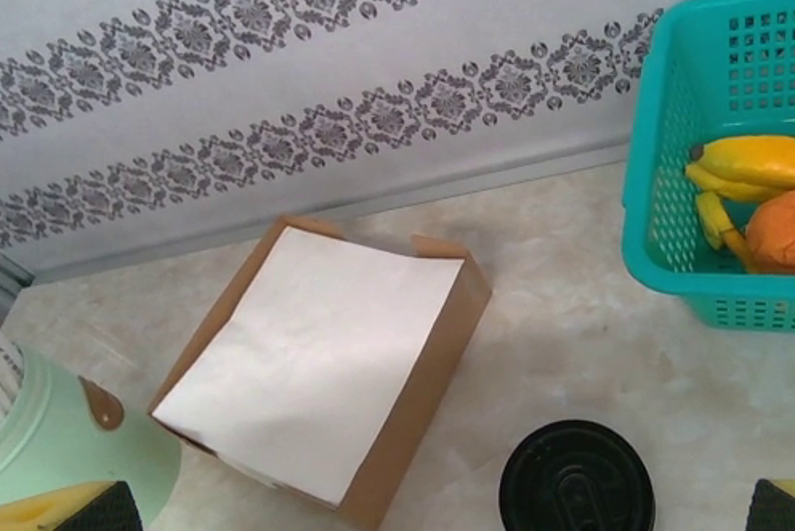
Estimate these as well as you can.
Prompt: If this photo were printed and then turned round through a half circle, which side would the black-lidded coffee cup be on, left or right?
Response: left

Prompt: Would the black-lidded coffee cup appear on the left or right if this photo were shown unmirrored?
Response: right

